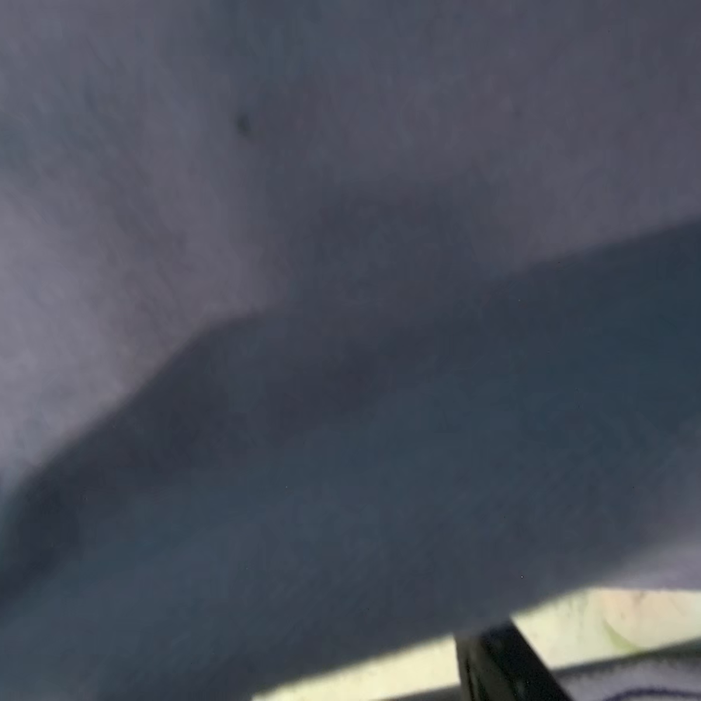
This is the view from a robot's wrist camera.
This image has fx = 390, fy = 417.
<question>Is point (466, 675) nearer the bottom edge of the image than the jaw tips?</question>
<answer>Yes.</answer>
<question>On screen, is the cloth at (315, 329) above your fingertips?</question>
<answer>Yes.</answer>
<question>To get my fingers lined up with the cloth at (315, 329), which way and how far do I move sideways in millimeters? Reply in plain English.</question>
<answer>5 mm left to line up with the cloth at (315, 329).</answer>
